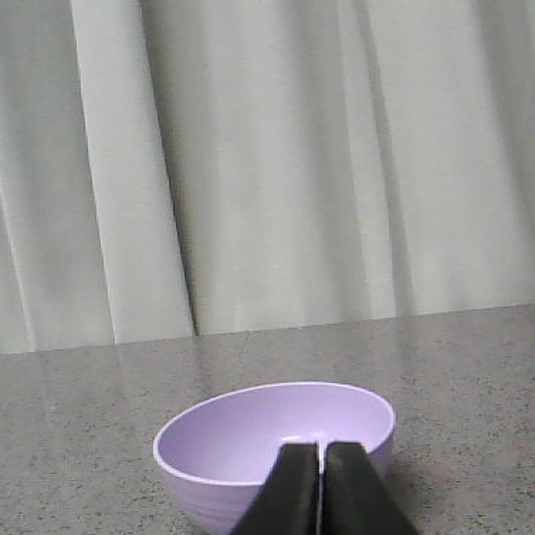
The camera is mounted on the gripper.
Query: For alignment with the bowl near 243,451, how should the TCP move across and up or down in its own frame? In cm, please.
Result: Left 4.6 centimeters / down 16.4 centimeters
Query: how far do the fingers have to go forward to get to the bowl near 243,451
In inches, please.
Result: 10.9 inches
